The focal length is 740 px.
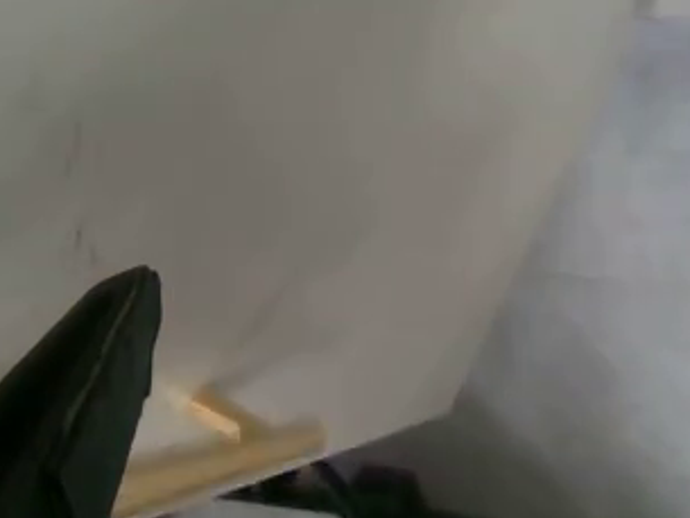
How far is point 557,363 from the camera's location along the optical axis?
741 millimetres

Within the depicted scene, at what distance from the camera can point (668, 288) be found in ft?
2.33

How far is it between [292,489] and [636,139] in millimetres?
481

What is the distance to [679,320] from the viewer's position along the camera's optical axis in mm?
704

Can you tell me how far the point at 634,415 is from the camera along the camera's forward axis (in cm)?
70.7

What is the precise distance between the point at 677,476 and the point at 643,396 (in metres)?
0.08

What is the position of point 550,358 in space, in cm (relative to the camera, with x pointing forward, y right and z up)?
(74.4, 21.3, -10.3)

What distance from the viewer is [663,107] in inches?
28.91

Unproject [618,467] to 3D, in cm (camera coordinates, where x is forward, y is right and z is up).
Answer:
(70.7, 27.4, -20.8)

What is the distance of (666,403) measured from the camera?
69.9cm

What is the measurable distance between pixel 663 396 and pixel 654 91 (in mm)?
308

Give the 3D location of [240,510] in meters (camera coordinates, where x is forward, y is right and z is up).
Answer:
(0.579, -0.082, -0.201)

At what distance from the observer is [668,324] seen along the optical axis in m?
0.71

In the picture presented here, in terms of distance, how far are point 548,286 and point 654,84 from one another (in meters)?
0.23

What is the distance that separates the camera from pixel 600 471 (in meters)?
0.71

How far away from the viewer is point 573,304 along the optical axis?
0.74m
